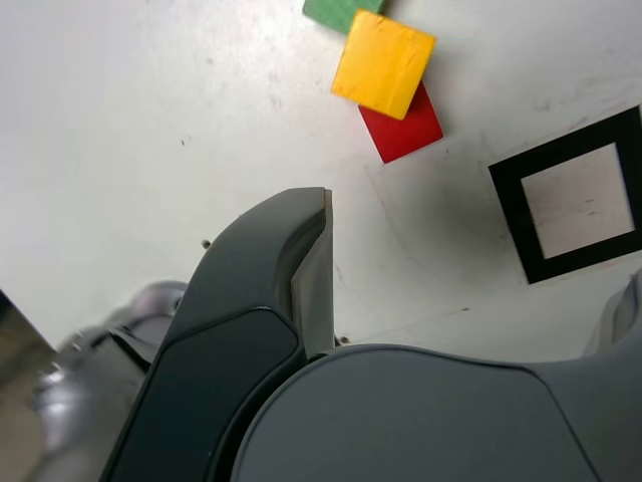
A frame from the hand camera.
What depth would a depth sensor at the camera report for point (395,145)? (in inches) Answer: Around 10.5 in.
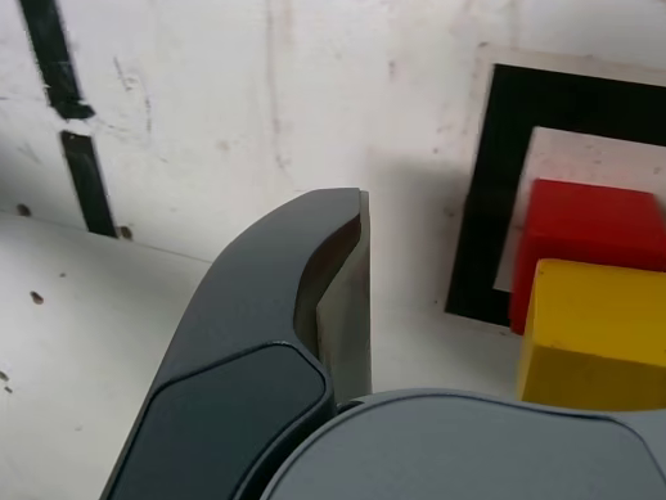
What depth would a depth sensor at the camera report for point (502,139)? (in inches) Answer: Around 6.8 in.
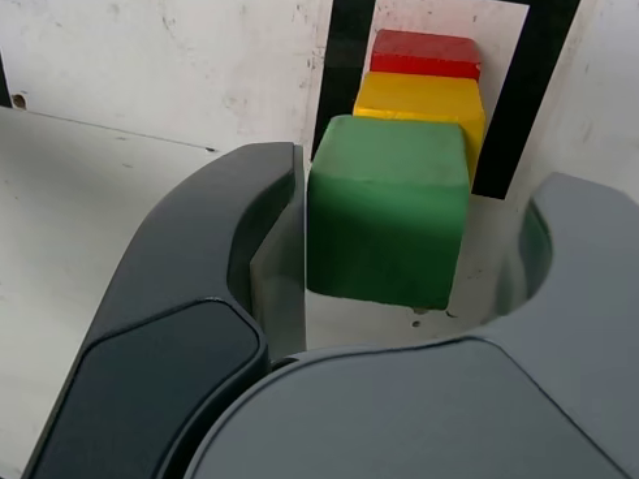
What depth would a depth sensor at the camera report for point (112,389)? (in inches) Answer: Around 2.5 in.
